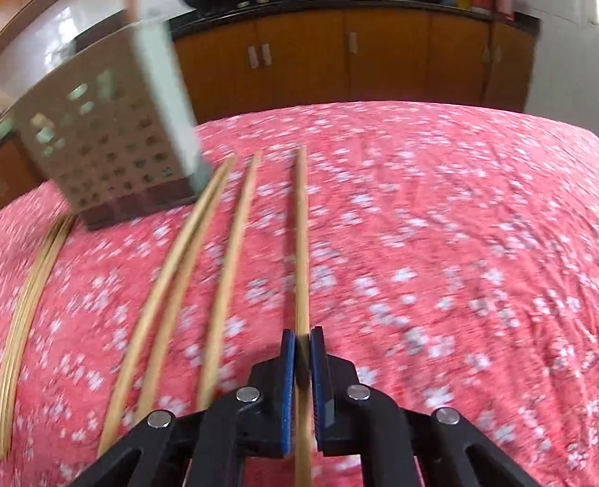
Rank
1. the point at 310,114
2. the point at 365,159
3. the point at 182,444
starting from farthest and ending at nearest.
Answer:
the point at 310,114 → the point at 365,159 → the point at 182,444

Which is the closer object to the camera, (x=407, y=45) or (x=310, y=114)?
(x=310, y=114)

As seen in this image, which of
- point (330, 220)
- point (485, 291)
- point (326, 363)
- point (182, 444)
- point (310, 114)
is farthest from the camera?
point (310, 114)

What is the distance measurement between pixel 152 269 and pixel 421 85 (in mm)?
1511

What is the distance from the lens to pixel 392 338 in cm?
12.5

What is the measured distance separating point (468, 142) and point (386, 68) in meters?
1.196

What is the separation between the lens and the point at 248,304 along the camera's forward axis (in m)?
0.147

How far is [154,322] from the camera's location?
0.145 m

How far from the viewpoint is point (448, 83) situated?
3.905ft

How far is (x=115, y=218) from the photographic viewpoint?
0.213m

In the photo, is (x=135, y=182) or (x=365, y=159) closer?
(x=135, y=182)

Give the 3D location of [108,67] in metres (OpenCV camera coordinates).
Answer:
(-0.116, -0.110, 0.123)

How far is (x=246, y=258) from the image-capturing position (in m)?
0.168

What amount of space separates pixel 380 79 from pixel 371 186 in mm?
1294

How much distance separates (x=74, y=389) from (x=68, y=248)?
148mm

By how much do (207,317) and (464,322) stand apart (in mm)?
133

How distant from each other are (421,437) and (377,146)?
9.05 inches

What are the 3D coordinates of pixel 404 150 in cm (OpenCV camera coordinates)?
(9.2, -8.3, 23.3)

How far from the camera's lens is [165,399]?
114mm

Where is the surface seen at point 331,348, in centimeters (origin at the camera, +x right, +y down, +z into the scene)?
(1.5, 4.8, 12.5)

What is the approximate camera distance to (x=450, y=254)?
15.2 cm

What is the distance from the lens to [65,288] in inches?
6.81

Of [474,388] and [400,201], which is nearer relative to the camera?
[474,388]
